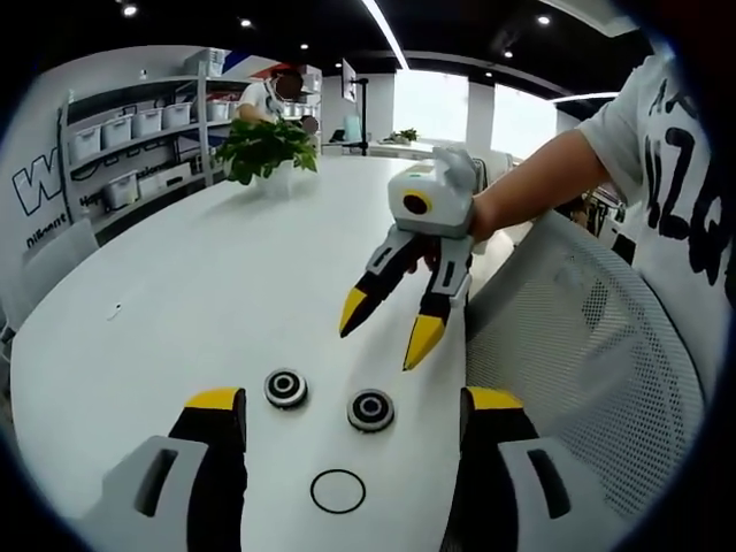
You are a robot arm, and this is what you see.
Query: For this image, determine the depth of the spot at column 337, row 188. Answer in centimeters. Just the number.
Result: 85.8
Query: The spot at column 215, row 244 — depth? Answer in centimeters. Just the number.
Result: 48.6
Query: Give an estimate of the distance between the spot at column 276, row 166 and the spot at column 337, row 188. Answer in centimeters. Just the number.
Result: 24.6
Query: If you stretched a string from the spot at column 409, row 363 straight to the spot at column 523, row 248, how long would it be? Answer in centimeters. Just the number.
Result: 21.8
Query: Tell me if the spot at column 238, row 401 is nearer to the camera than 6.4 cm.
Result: no
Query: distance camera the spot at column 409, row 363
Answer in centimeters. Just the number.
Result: 18.3
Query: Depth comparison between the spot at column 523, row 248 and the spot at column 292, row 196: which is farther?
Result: spot at column 292, row 196
